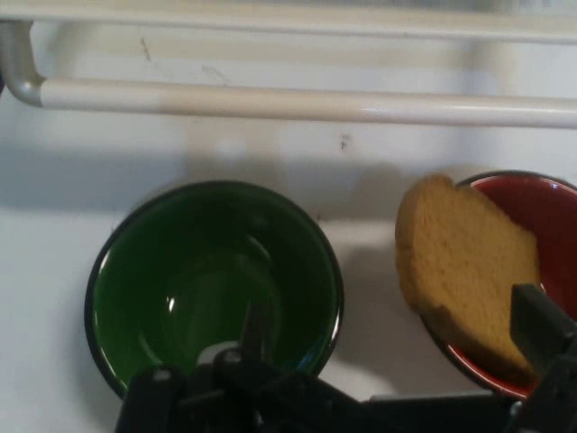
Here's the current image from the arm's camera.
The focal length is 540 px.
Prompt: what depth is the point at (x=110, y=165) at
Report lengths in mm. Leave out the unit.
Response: 433

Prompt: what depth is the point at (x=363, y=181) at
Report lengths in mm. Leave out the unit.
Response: 436

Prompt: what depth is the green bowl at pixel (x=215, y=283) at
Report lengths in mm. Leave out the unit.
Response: 390

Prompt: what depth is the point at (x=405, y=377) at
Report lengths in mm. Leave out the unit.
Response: 372

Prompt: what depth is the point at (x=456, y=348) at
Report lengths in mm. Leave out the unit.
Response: 321

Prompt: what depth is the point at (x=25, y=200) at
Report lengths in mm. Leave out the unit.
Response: 418

